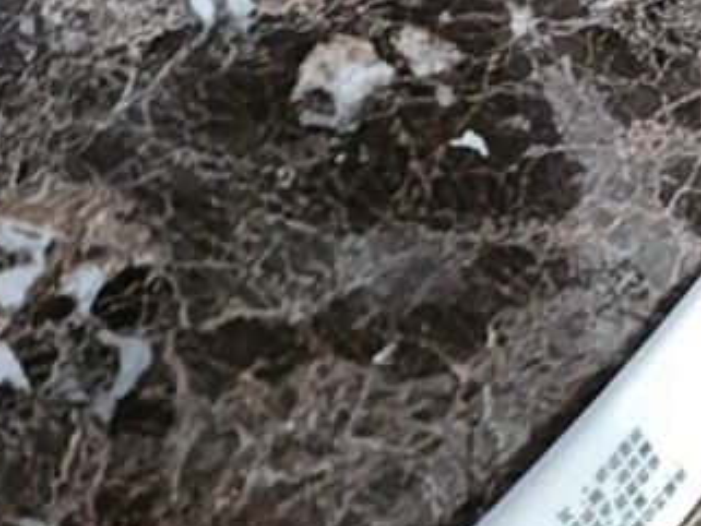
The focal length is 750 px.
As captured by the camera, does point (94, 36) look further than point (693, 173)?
No

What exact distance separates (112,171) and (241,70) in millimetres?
24

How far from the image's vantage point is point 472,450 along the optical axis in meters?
0.11

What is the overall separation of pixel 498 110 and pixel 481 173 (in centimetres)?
1.1

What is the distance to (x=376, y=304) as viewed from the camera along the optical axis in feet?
0.35

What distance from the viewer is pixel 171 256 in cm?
9.9

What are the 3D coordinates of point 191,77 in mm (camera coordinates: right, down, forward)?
(-23, -26, 103)

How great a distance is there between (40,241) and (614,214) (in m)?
0.09

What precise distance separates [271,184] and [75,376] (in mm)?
38

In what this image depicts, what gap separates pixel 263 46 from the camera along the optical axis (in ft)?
0.35

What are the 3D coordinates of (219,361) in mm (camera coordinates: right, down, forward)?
(-18, 13, 99)

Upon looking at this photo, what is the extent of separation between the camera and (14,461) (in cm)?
8.9

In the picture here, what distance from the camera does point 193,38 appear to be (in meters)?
0.10

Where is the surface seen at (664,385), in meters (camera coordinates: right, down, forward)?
(0.054, 0.021, 0.119)

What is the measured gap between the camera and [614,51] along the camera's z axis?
0.416 feet

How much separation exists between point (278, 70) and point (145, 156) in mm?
23

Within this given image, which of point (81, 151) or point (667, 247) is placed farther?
point (667, 247)

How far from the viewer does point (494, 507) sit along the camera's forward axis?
0.357 feet

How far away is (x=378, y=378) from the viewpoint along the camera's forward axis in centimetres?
10.6
